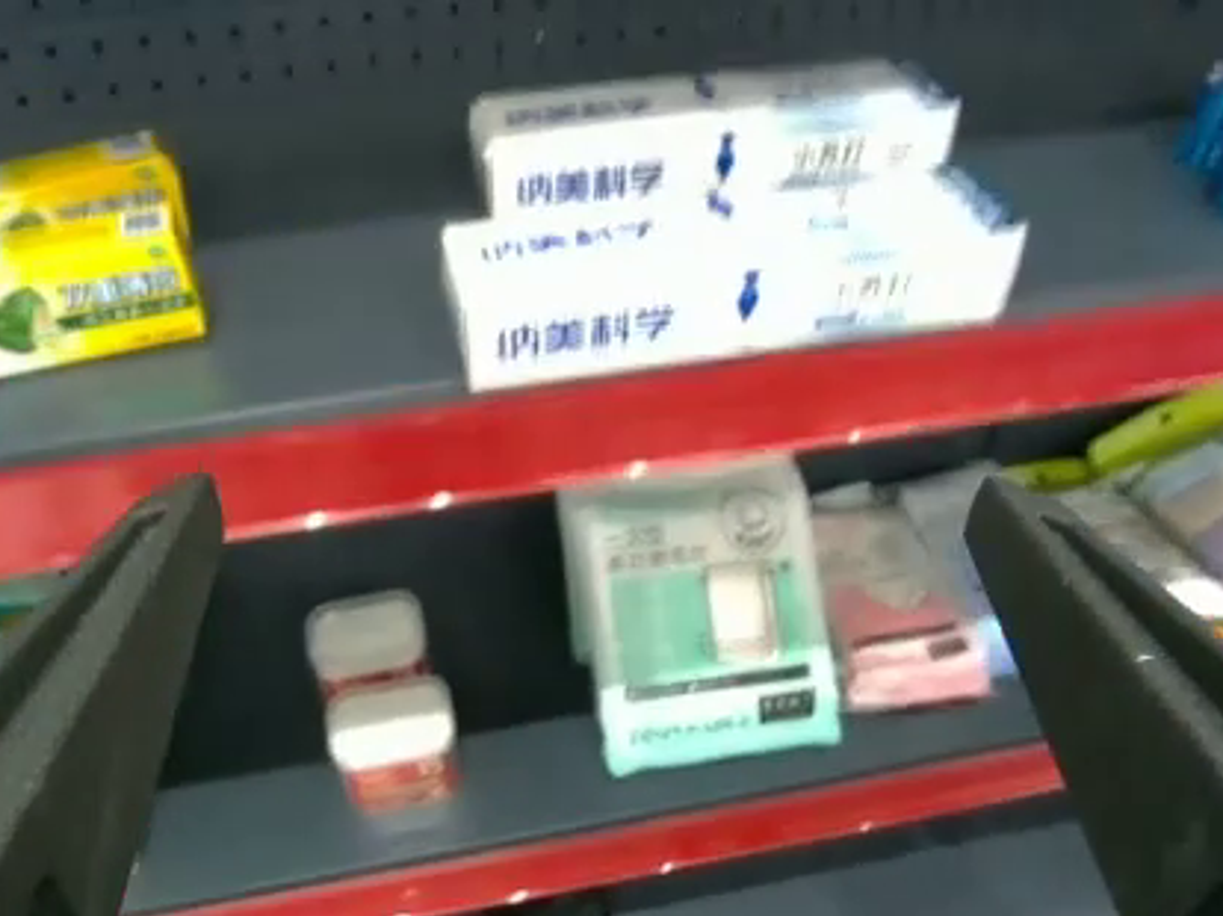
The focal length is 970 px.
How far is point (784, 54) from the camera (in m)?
0.58
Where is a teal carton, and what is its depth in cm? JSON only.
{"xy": [701, 636], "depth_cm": 69.2}
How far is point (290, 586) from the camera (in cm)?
77.9
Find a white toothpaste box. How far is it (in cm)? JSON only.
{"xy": [642, 143], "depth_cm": 43.4}
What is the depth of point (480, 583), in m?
0.81
